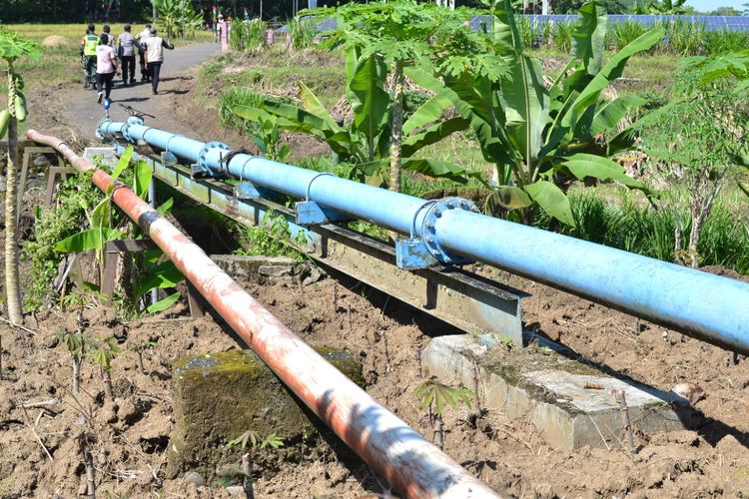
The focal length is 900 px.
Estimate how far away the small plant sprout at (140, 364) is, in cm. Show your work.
Endpoints: (142, 341), (142, 374)
True span: about 17.7 cm
Span in the image = 374 - 341 = 33 px
Distance from the camera = focal length * true span / span in the image = 900 * 17.7 / 33 = 482.7 cm
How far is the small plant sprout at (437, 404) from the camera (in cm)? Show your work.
Endpoints: (474, 392), (433, 443)
True span: about 22.4 cm
Span in the image = sqrt((474 - 433)^2 + (443 - 392)^2) = 65 px
Distance from the camera = focal length * true span / span in the image = 900 * 22.4 / 65 = 310.2 cm
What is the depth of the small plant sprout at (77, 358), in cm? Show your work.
Endpoints: (59, 329), (79, 391)
True span: about 31.0 cm
Span in the image = sqrt((79 - 59)^2 + (391 - 329)^2) = 65 px
Distance from the camera = focal length * true span / span in the image = 900 * 31.0 / 65 = 429.2 cm
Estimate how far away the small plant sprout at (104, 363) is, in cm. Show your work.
Endpoints: (113, 337), (105, 397)
True span: about 29.2 cm
Span in the image = sqrt((113 - 105)^2 + (397 - 337)^2) = 61 px
Distance from the camera = focal length * true span / span in the image = 900 * 29.2 / 61 = 430.8 cm
